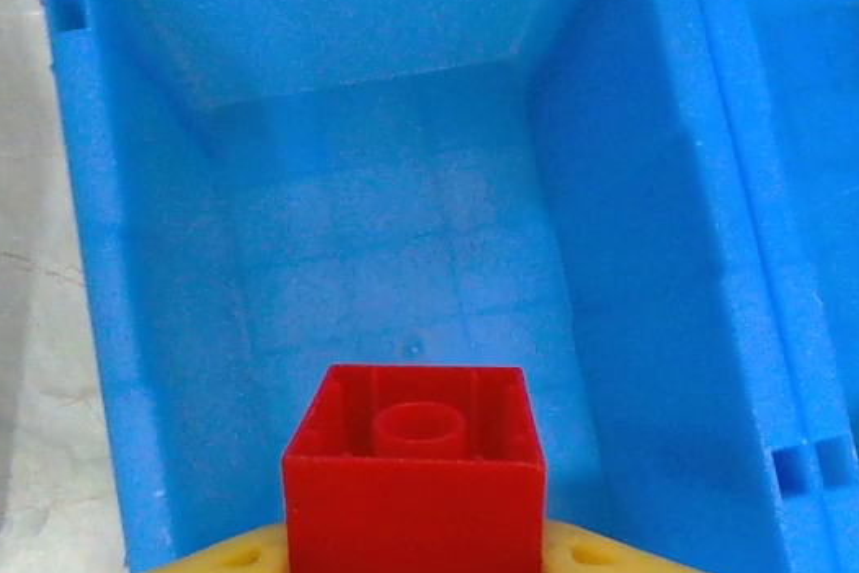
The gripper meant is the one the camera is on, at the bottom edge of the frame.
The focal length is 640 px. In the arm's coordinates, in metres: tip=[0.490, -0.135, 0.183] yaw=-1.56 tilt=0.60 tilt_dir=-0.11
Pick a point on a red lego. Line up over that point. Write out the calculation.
Red lego: pixel (415, 560)
Where the gripper would land: (414, 559)
Offset right in the image ≈ -0.001 m
Offset up in the image ≈ 0.003 m
Image right, in the arm's axes = (cos(yaw), sin(yaw)) = (cos(-1.56), sin(-1.56)) = (0.011, -1.000)
Image up, in the arm's axes = (-sin(yaw), cos(yaw)) = (1.000, 0.011)
Move = offset right × image right + offset up × image up = -0.001 × (0.011, -1.000) + 0.003 × (1.000, 0.011) = (0.003, 0.001) m
Goal = tip + move = (0.490, -0.135) + (0.003, 0.001) = (0.493, -0.134) m
Distance to move = √(0.003² + 0.001²) = 0.003 m
Lined up already (within 0.02 m)? 0.003 < 0.02, so yes
